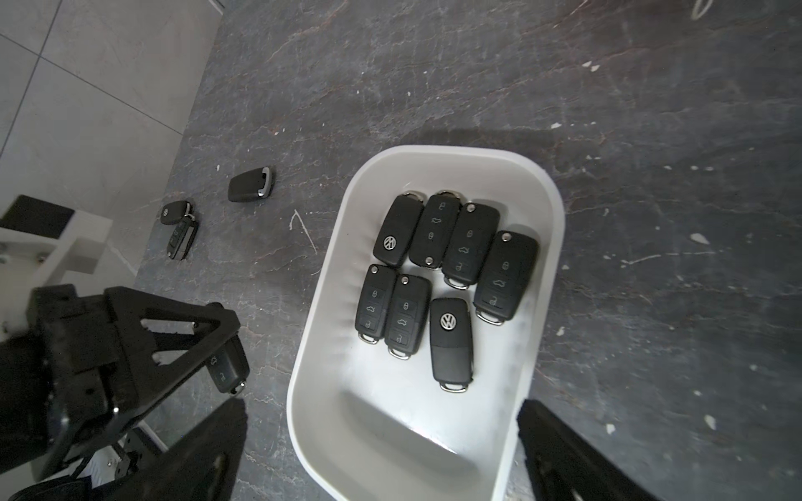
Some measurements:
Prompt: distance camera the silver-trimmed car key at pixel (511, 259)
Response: approximately 216 mm

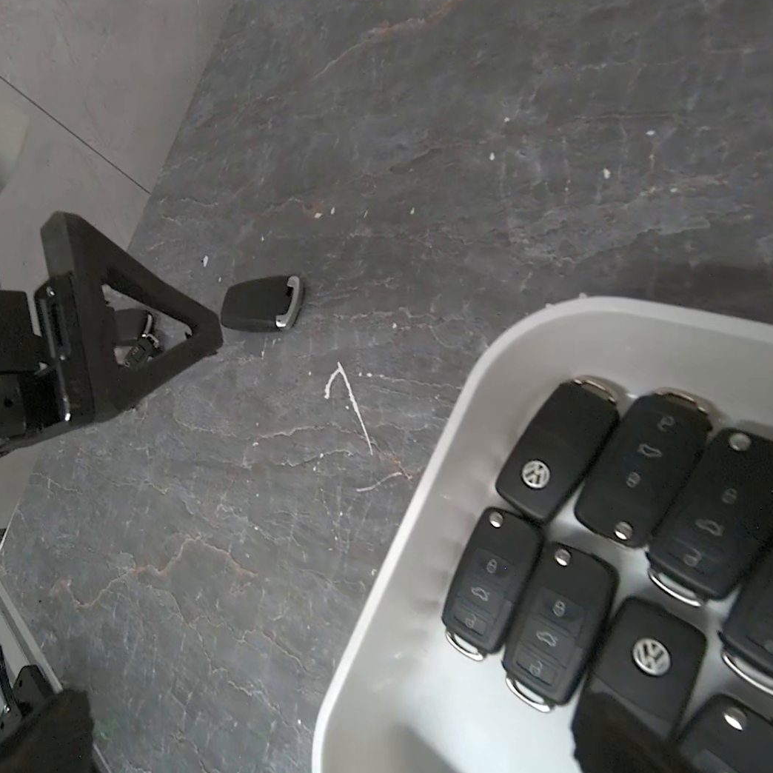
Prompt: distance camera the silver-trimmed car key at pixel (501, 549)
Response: approximately 241 mm

